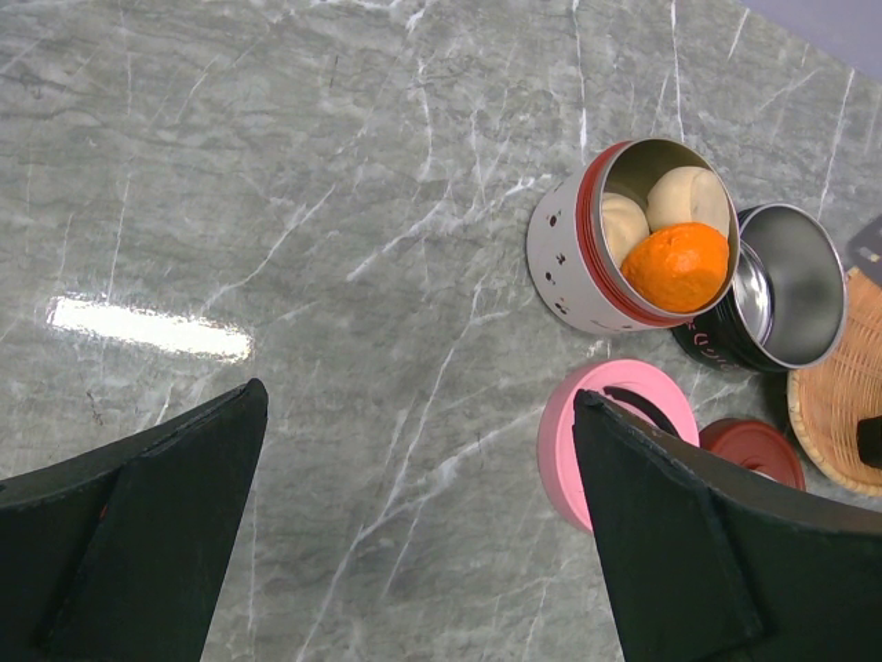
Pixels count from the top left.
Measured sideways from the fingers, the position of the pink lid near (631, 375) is fourteen centimetres right.
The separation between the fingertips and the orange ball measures twenty-one centimetres.
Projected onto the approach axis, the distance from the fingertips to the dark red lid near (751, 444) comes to twelve centimetres.
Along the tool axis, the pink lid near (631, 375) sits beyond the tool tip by thirteen centimetres.
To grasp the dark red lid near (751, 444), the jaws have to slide right.
